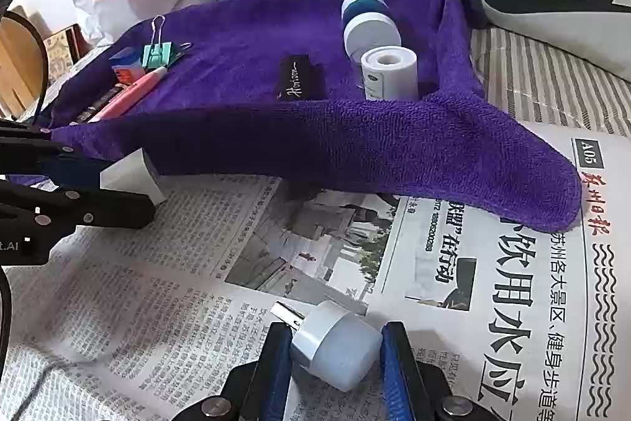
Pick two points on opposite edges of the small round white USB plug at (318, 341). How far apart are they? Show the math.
Physical size ≈ 2.2 cm
Endpoints: (301, 366), (343, 307)
Size in pixels = √((343 − 301)² + (366 − 307)²) = 72 px
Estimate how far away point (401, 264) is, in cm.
14.5
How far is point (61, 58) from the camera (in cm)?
65.5
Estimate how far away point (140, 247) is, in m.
0.174
